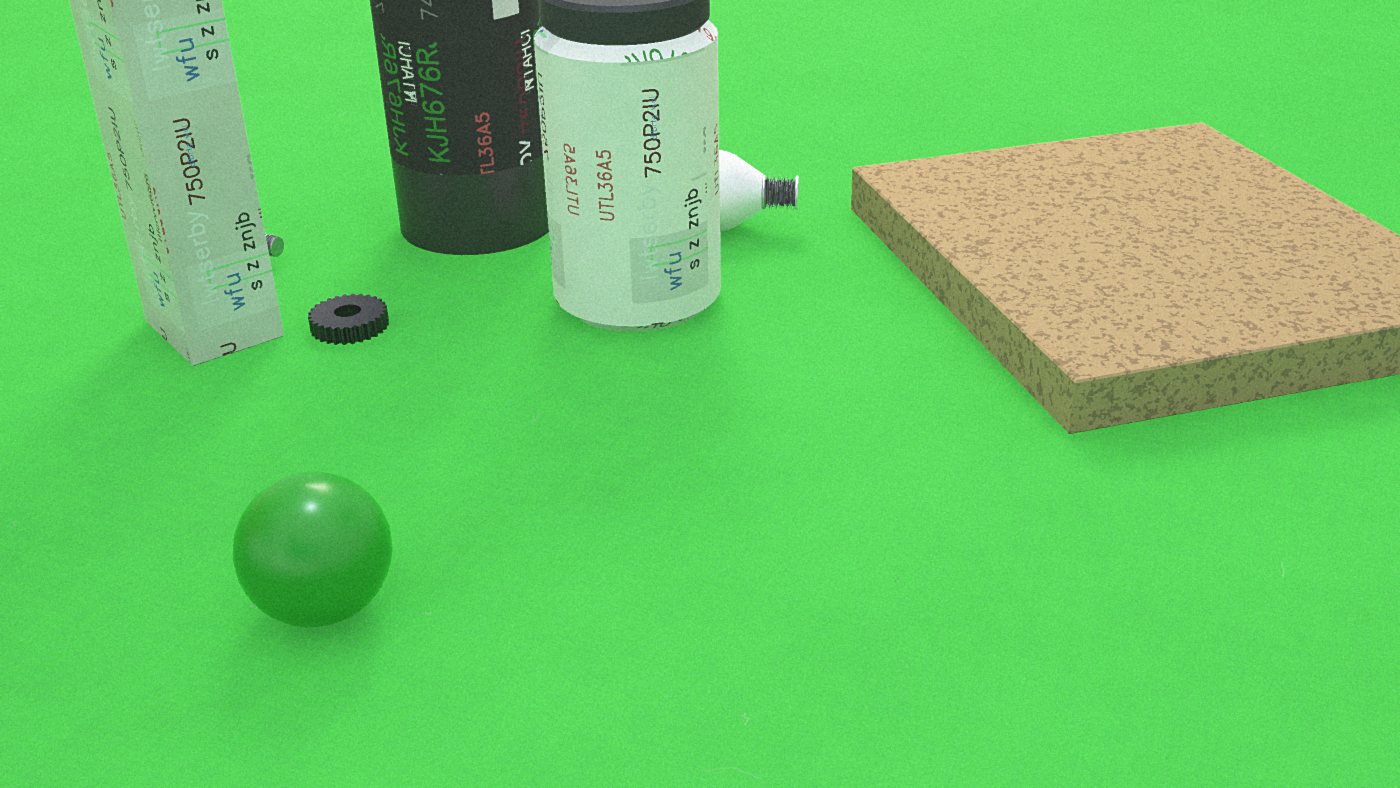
The gear at column 348, row 319 and the jar at column 631, row 159: distance?
A) 0.068 m
B) 0.033 m
C) 0.296 m
D) 0.142 m
-> D)
The box at column 1144, row 270 and the ball at column 312, row 549: distance?
A) 0.181 m
B) 0.091 m
C) 0.716 m
D) 0.360 m
-> D)
The spot at column 190, row 323 and the spot at column 14, row 459: distance?
A) 0.178 m
B) 0.086 m
-> B)
The spot at column 1107, row 220 and the spot at column 1106, row 335: distance?
A) 0.311 m
B) 0.111 m
C) 0.066 m
D) 0.186 m
-> B)
The spot at column 489, row 742 and the spot at column 630, row 186: distance?
A) 0.434 m
B) 0.247 m
C) 0.141 m
D) 0.080 m
-> B)
Please report the distance between the lens and the ball at column 312, row 549.
A) 0.418 m
B) 0.196 m
-> A)
Would the box at column 1144, row 270 be more than 1 m from the camera in this shot?
A) Yes
B) No
-> B)
